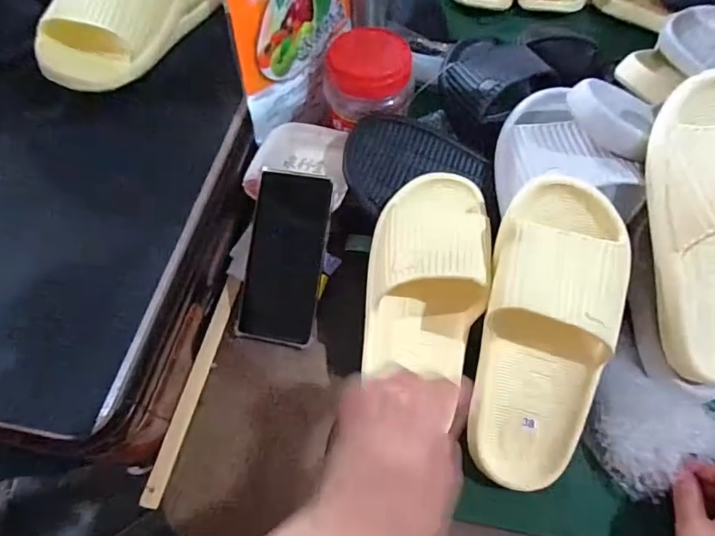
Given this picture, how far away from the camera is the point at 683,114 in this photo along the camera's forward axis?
14.71 inches

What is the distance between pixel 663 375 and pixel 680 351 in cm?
3.0

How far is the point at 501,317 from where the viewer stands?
37.2cm

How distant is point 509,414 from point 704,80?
310 millimetres

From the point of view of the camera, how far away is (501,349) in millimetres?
379

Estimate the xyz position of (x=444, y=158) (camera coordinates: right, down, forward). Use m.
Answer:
(0.088, -0.110, 0.463)

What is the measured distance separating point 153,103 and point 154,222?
0.412 feet

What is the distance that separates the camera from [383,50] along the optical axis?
46.6 cm

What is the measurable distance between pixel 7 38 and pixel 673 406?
0.76 m

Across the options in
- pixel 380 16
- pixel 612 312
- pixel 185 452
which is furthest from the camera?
pixel 380 16

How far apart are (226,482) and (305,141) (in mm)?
344

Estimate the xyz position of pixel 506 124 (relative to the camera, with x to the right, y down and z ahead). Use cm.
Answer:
(14.9, -14.3, 45.9)

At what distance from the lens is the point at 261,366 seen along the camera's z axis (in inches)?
17.32

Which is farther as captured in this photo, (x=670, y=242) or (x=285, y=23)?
(x=285, y=23)

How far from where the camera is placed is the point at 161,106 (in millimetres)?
485

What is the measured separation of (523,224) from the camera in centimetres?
36.7

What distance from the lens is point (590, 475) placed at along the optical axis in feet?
1.27

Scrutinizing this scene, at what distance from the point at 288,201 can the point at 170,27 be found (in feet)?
0.73

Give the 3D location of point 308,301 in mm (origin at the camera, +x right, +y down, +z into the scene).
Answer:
(-48, 33, 447)

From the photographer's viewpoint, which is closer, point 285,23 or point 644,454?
point 644,454

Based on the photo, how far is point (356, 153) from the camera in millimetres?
454

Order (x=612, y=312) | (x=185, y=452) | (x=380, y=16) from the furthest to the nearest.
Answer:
1. (x=380, y=16)
2. (x=185, y=452)
3. (x=612, y=312)
